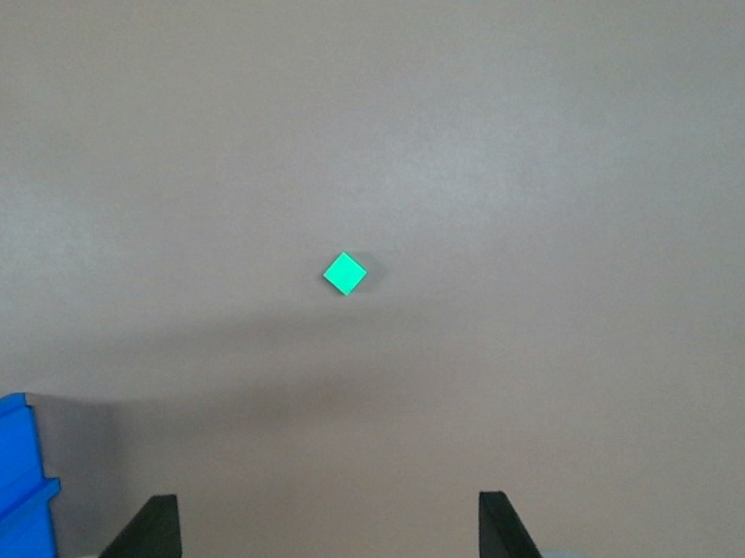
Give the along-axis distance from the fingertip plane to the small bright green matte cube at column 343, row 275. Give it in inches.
16.5 in.
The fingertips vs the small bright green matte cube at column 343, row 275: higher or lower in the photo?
Lower.
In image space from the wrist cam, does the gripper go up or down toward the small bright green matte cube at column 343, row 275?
Up.
